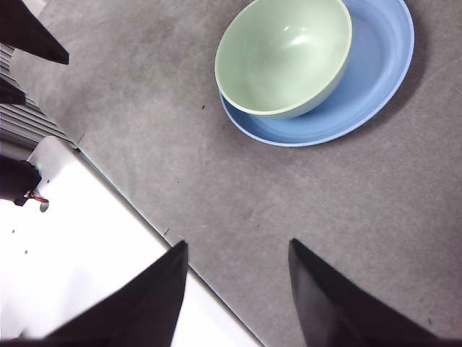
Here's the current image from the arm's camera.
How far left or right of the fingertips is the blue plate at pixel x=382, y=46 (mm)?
About 145 mm to the right.
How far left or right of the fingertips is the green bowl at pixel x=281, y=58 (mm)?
About 51 mm to the right.
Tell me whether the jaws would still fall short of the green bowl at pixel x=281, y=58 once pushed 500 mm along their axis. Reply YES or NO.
NO.
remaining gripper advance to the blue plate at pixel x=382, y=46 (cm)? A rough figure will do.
Still 24 cm.
